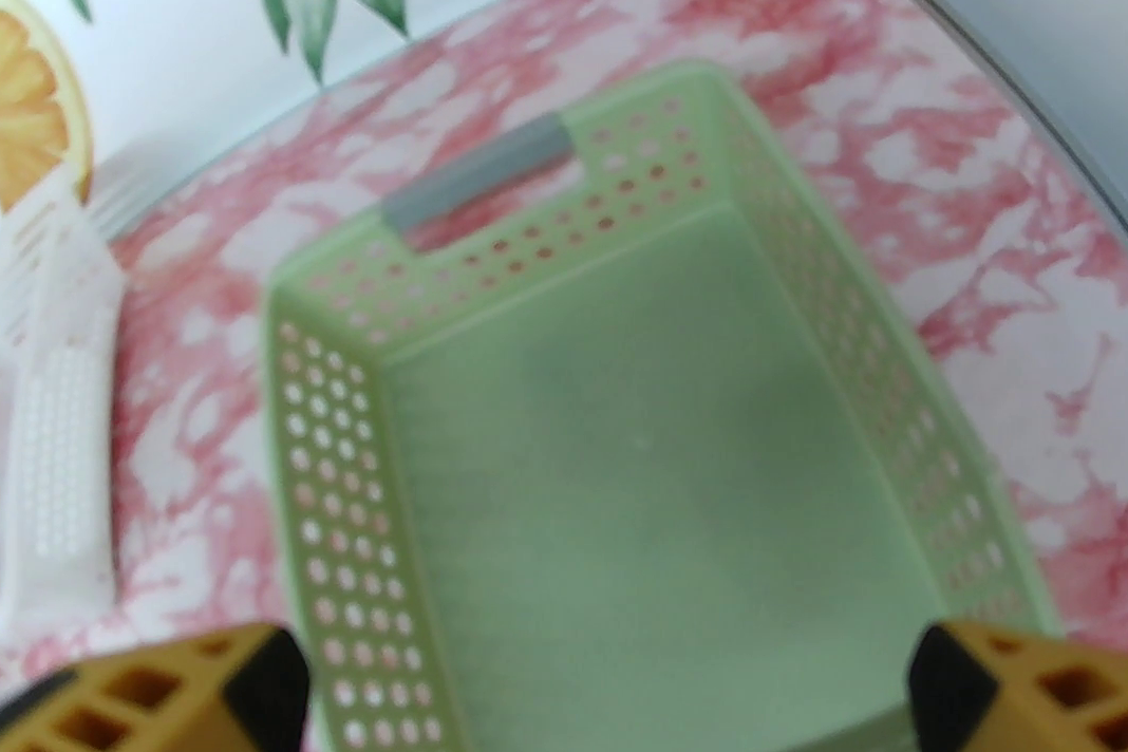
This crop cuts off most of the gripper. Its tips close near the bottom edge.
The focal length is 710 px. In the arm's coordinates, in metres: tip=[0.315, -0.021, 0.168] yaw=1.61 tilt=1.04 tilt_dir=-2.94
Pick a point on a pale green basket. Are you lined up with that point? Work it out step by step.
Pale green basket: at (334, 505)
Going straight down, the gripper lands at: (744, 697)
Offset right in the image ~ -0.144 m
Offset up in the image ~ 0.071 m
Image right, in the arm's axes = (cos(yaw), sin(yaw)) = (cos(1.61), sin(1.61)) = (-0.039, 0.999)
Image up, in the arm's axes = (-sin(yaw), cos(yaw)) = (-0.999, -0.039)
Move = offset right * image right + offset up * image up = -0.144 * (-0.039, 0.999) + 0.071 * (-0.999, -0.039) = (-0.065, -0.147) m
Goal = tip + move = (0.315, -0.021) + (-0.065, -0.147) = (0.250, -0.168) m
Length of the move = sqrt((-0.065)**2 + (-0.147)**2) = 0.161 m
Lined up (within 0.02 m)? 0.161 >= 0.02, so no
